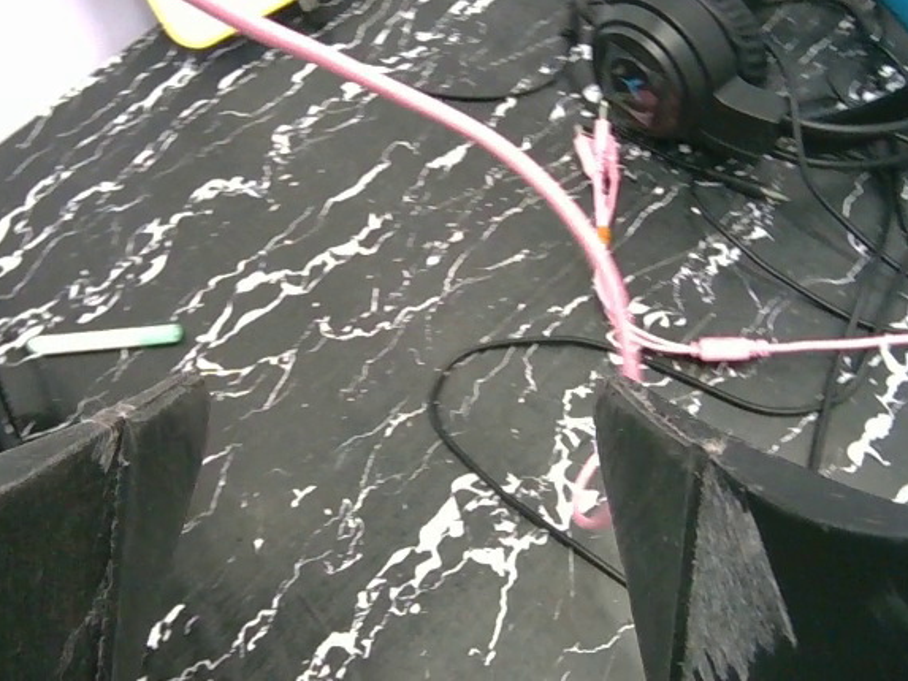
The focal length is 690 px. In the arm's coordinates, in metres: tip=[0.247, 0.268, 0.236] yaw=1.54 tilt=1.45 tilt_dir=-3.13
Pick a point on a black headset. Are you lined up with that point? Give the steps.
Black headset: at (677, 40)
Spot straight below the gripper: (548, 583)
Offset right in the image: about 0.106 m
Offset up in the image: about 0.250 m
Image right, in the arm's axes = (cos(yaw), sin(yaw)) = (cos(1.54), sin(1.54)) = (0.031, 1.000)
Image up, in the arm's axes = (-sin(yaw), cos(yaw)) = (-1.000, 0.031)
Move = offset right * image right + offset up * image up = 0.106 * (0.031, 1.000) + 0.250 * (-1.000, 0.031) = (-0.247, 0.114) m
Goal = tip + move = (0.247, 0.268) + (-0.247, 0.114) = (0.000, 0.382) m
Distance to move = sqrt((-0.247)^2 + 0.114^2) = 0.272 m
Lined up (within 0.02 m)? 0.272 >= 0.02, so no
